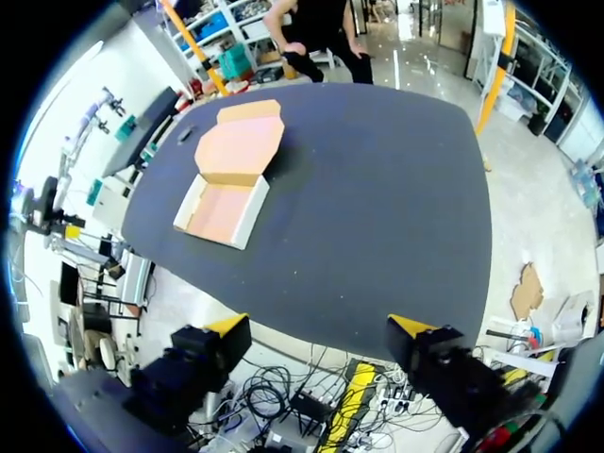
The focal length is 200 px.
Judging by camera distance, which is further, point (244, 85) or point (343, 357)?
point (244, 85)

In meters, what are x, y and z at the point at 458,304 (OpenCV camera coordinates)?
(0.237, 0.103, 0.254)

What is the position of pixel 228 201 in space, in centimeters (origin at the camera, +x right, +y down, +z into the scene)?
(-19.1, -9.0, 40.1)

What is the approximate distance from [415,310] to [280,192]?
325 millimetres

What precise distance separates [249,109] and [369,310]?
47.1 cm

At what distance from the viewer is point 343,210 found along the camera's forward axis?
0.34m

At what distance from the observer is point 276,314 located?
0.31m

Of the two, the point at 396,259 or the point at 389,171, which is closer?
the point at 396,259

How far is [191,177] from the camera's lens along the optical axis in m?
0.47

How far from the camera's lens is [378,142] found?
1.236 ft

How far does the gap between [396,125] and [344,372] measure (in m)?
1.04

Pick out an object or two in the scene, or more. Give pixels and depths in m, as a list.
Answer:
- box [223, 209]: 0.398 m

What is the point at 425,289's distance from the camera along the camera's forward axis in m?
0.28

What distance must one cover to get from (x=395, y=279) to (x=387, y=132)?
12.83 inches

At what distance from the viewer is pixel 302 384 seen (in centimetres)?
81.9

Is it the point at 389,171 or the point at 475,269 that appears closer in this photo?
the point at 475,269

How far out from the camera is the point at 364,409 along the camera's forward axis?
2.524 ft

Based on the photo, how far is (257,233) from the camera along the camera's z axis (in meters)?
0.36
